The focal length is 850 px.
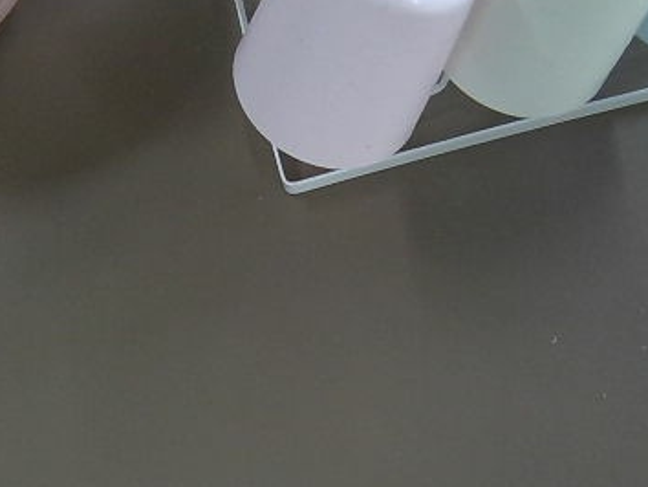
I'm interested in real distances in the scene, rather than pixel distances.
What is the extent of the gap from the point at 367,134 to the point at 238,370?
5.55 inches

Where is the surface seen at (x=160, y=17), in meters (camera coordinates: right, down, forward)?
(-0.082, -0.113, 0.436)

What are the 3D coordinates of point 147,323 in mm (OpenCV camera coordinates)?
(-84, 38, 401)

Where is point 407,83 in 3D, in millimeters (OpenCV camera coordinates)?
(28, -53, 293)

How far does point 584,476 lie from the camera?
38.2 centimetres

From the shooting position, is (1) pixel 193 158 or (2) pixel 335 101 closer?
(2) pixel 335 101

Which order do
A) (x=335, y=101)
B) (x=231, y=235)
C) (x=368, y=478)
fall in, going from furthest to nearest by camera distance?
1. (x=231, y=235)
2. (x=368, y=478)
3. (x=335, y=101)

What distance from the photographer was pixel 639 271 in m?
0.403

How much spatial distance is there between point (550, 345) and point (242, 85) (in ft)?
0.613

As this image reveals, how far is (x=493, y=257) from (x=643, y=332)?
76 mm

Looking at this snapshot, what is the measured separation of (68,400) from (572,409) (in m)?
0.234

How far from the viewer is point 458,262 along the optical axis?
1.330ft

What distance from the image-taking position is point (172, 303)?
403mm

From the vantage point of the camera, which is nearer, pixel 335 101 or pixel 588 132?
pixel 335 101

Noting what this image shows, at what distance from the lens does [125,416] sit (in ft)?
1.284

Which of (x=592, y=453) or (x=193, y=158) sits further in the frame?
(x=193, y=158)

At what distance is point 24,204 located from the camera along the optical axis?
41.6cm

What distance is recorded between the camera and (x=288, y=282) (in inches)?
15.92

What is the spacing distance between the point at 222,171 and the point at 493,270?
0.138 m

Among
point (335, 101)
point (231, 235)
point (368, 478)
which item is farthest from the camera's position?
point (231, 235)

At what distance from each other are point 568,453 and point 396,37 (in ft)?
0.700

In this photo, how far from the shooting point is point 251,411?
1.283 ft

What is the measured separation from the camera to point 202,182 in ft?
1.366
